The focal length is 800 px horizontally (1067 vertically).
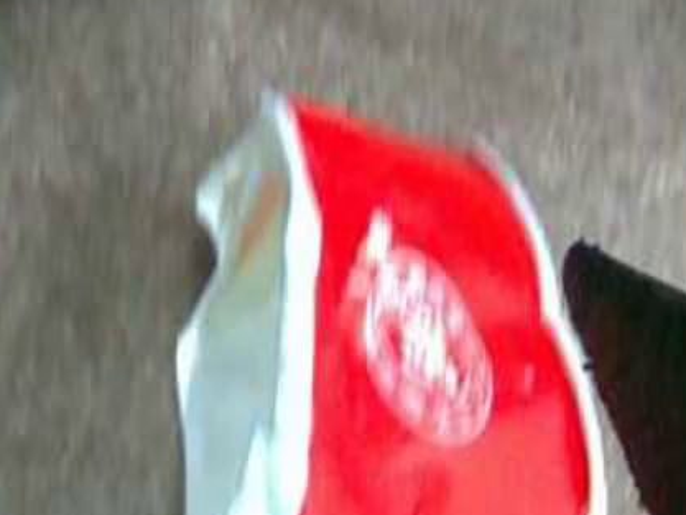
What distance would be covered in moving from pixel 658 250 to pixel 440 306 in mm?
123

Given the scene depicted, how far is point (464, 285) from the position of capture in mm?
220

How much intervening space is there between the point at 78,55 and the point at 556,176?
175mm

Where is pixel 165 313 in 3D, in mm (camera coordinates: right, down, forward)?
(-55, 13, 240)

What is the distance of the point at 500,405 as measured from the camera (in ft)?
0.681

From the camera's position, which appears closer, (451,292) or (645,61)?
(451,292)

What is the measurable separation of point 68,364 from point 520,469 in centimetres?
12.5

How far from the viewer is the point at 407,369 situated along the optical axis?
0.198 m

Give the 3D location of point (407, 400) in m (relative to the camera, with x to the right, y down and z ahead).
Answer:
(0.014, 0.025, 0.194)

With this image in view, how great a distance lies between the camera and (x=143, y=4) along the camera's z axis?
292mm

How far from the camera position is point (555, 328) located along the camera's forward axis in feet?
0.749

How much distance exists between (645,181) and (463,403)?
14.5 cm

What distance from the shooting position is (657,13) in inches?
14.18

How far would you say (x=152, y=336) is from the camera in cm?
23.6

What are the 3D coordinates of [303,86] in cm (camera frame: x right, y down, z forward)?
(-1.6, -4.7, 29.4)

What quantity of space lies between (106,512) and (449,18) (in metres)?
0.201

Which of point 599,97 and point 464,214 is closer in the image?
point 464,214

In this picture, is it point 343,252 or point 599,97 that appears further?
point 599,97

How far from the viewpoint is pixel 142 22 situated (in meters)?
0.288

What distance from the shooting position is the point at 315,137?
0.693ft

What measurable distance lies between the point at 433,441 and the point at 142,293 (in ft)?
0.323
